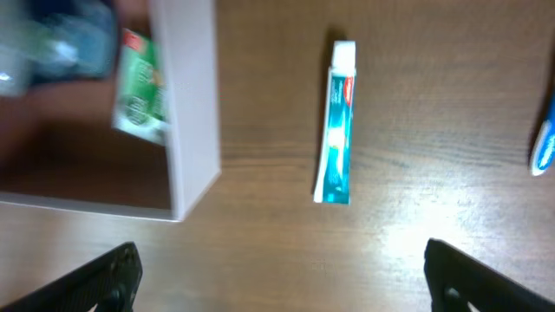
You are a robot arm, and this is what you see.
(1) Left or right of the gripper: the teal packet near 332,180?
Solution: Right.
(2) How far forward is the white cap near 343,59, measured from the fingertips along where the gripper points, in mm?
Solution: 156 mm.
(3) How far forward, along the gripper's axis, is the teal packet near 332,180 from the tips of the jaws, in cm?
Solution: 15.5 cm.
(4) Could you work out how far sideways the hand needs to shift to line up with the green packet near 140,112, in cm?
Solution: Left: 11.4 cm.
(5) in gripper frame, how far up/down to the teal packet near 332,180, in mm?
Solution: Down: 58 mm.
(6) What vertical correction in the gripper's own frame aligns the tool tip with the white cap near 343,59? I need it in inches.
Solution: Up: 1.9 in.
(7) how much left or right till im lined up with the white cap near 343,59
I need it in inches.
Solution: Right: 2.1 in.
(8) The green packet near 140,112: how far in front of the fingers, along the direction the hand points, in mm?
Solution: 157 mm.
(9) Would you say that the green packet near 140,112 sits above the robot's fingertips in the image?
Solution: Yes.
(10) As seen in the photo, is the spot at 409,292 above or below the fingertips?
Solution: Below.
